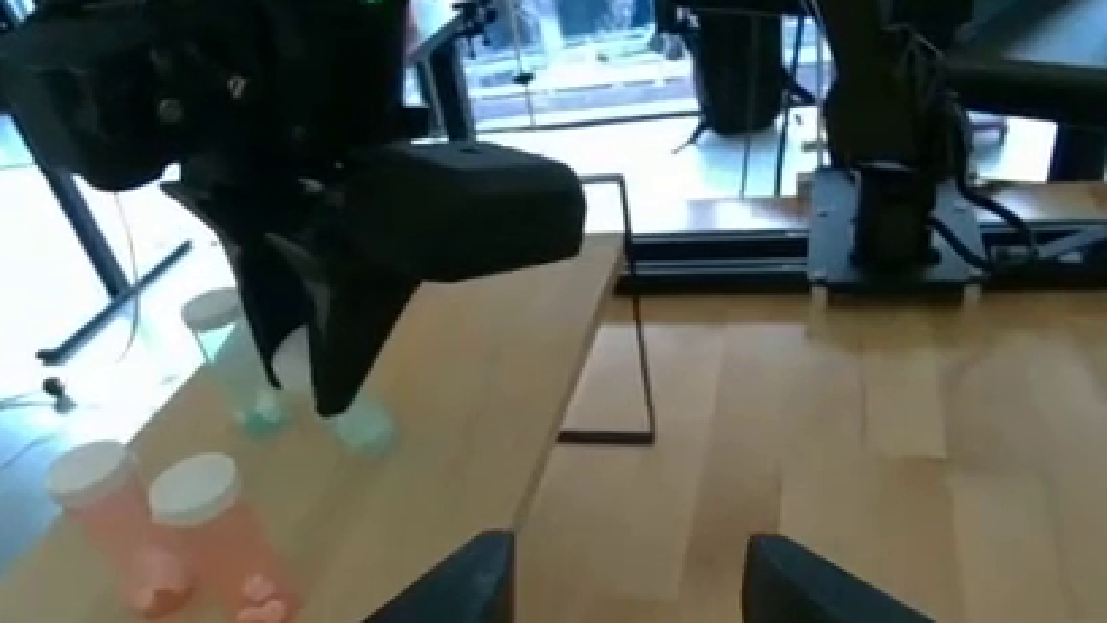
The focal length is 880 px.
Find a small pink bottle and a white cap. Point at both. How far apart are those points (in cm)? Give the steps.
Small pink bottle: pixel (93, 475), depth ~ 28.8 cm
White cap: pixel (196, 488), depth ~ 27.1 cm
Difference in the image plane ~ 4.1 cm
Depth difference = 28.8 - 27.1 = 1.7 cm
Total distance = sqrt(difference in the image plane**2 + depth difference**2) = sqrt(4.1**2 + 1.7**2) = 4.4 cm
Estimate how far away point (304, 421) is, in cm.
40.7
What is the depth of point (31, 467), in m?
2.291
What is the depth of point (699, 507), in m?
0.524
